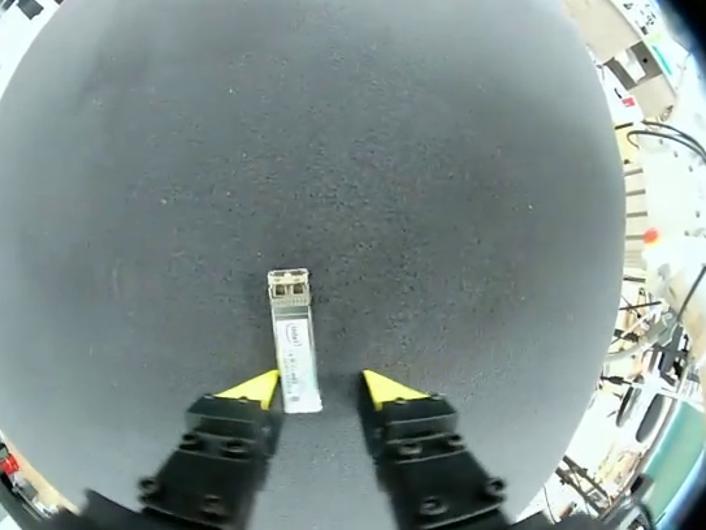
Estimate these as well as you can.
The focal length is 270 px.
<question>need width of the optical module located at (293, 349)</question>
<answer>Around 0.5 inches</answer>
